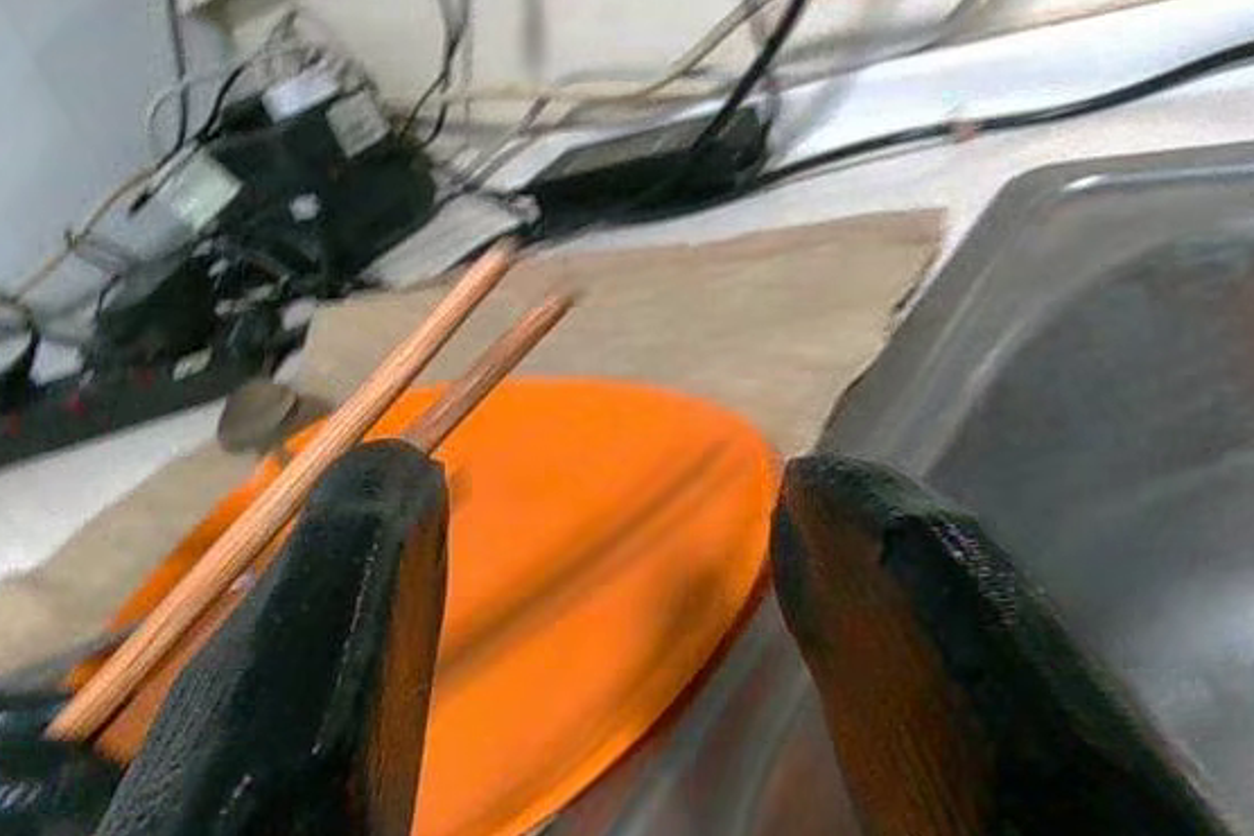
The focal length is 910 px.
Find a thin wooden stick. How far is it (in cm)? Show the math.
Location: (270, 511)
Endpoints: (63, 738), (513, 246)
Span in pixels = √((513 − 63)² + (738 − 246)²) = 667 px
Actual span ≈ 11.2 cm
Depth = focal length × actual span ÷ span in pixels = 910 × 11.2 ÷ 667 = 15.3 cm
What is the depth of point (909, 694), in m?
0.072
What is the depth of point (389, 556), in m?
0.073
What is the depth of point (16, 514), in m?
0.498
